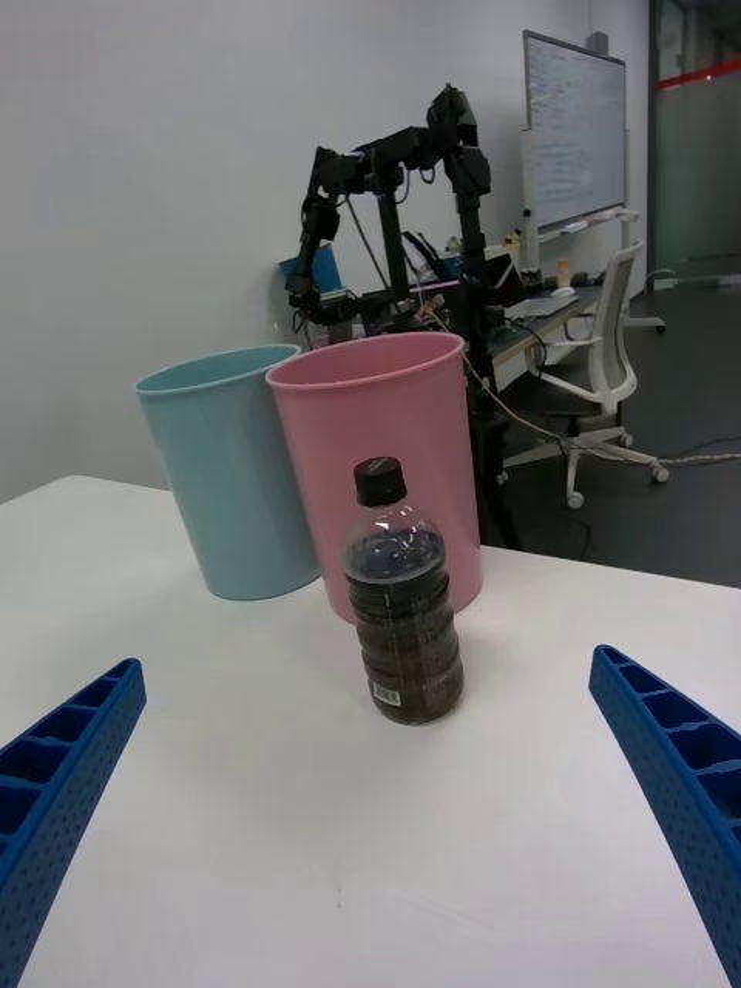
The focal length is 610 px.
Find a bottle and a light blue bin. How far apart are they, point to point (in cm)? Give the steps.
Bottle: at (394, 567), depth ≈ 37.4 cm
Light blue bin: at (219, 437), depth ≈ 53.2 cm
Offset in the image plane ≈ 17.4 cm
Depth offset = 53.2 - 37.4 = 15.8 cm
Distance = sqrt(offset in the image plane^2 + depth offset^2) = sqrt(17.4^2 + 15.8^2) = 23.5 cm
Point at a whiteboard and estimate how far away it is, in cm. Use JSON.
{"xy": [575, 111], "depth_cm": 345.9}
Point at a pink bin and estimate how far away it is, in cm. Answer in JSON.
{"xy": [412, 399], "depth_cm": 43.9}
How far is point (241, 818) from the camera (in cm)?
37.4
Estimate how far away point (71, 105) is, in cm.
155.4
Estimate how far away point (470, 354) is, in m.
1.028
